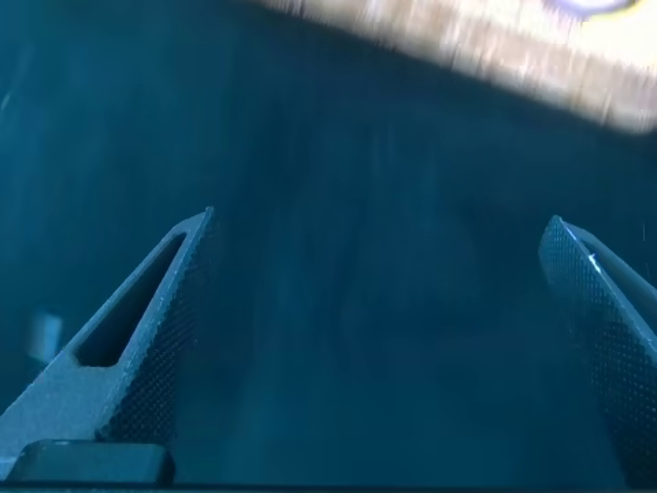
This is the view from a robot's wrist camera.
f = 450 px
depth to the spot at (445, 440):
29.1 centimetres.
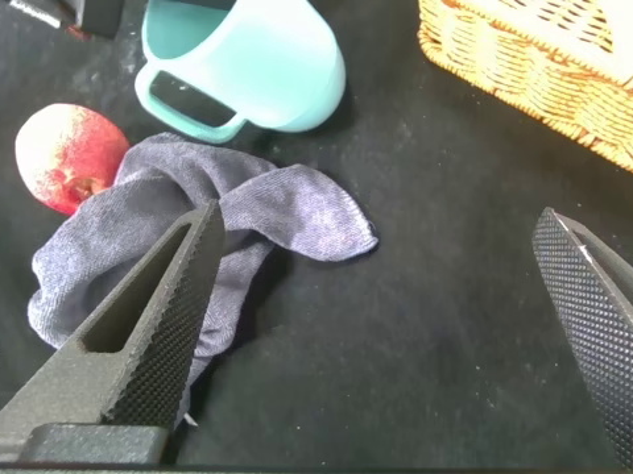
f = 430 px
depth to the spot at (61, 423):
6.7 centimetres.
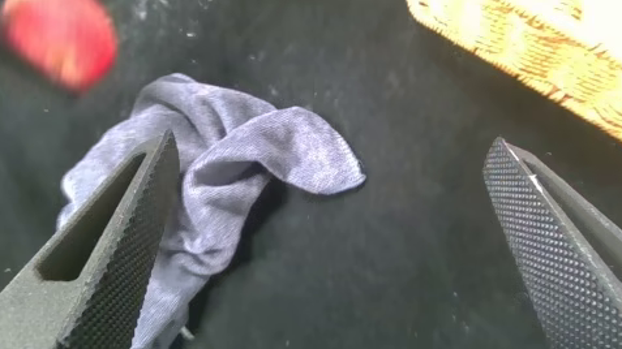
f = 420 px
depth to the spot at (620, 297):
7.7 centimetres.
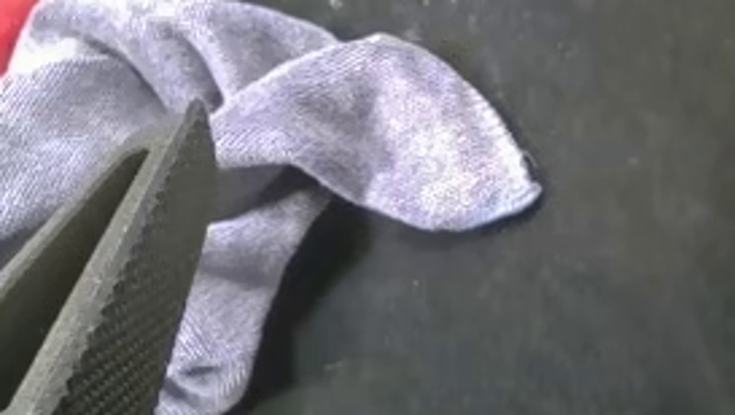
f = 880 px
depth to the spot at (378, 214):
27.3 centimetres.
